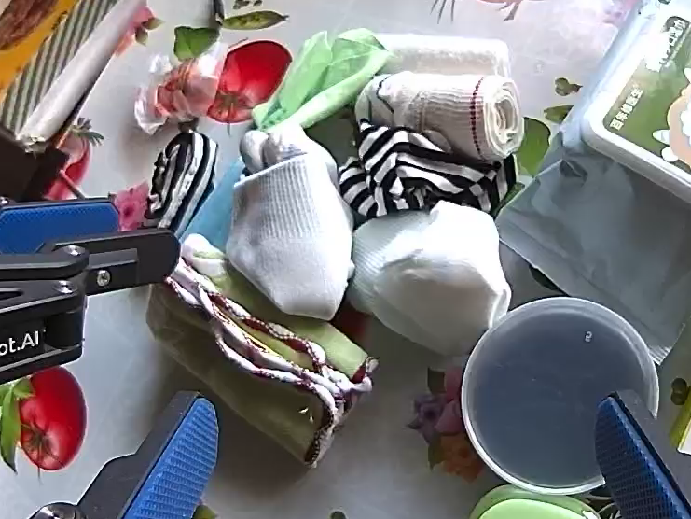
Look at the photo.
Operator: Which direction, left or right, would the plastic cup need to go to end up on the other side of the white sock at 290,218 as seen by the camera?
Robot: left
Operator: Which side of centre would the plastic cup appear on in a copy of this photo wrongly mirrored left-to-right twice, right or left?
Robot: right
